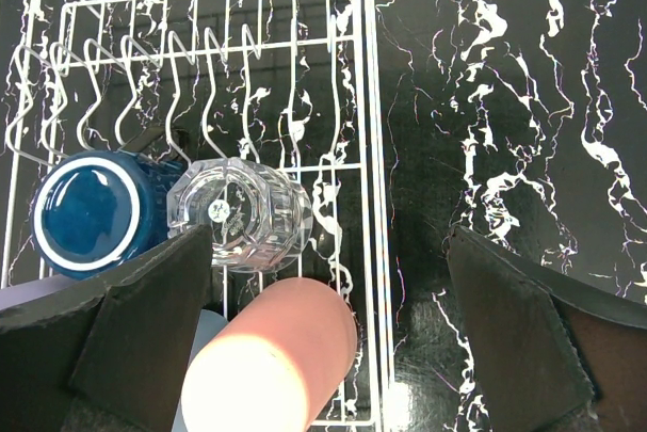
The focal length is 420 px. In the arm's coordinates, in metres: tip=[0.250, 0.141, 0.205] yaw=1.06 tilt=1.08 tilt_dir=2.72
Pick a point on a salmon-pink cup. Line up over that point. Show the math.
Salmon-pink cup: at (267, 376)
Going straight down, the gripper lands at: (370, 254)
Gap right in the image ≈ -0.035 m
Gap up in the image ≈ -0.058 m
Image right, in the arm's axes = (cos(yaw), sin(yaw)) = (cos(1.06), sin(1.06)) = (0.489, 0.872)
Image up, in the arm's axes = (-sin(yaw), cos(yaw)) = (-0.872, 0.489)
Move = gap right · image right + gap up · image up = -0.035 · (0.489, 0.872) + (-0.058) · (-0.872, 0.489) = (0.033, -0.059) m
Target = tip + move = (0.250, 0.141) + (0.033, -0.059) = (0.283, 0.082) m
Length of the move = √(0.033² + (-0.059)²) = 0.068 m
Lined up to begin with (within 0.02 m)? 0.068 ≥ 0.02, so no
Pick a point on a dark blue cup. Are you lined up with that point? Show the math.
Dark blue cup: at (100, 202)
Going straight down, the gripper lands at: (370, 254)
Gap right in the image ≈ -0.159 m
Gap up in the image ≈ 0.029 m
Image right, in the arm's axes = (cos(yaw), sin(yaw)) = (cos(1.06), sin(1.06)) = (0.489, 0.872)
Image up, in the arm's axes = (-sin(yaw), cos(yaw)) = (-0.872, 0.489)
Move = gap right · image right + gap up · image up = -0.159 · (0.489, 0.872) + 0.029 · (-0.872, 0.489) = (-0.103, -0.124) m
Target = tip + move = (0.250, 0.141) + (-0.103, -0.124) = (0.147, 0.017) m
Length of the move = √((-0.103)² + (-0.124)²) = 0.161 m
Lined up (within 0.02 m)? 0.161 ≥ 0.02, so no
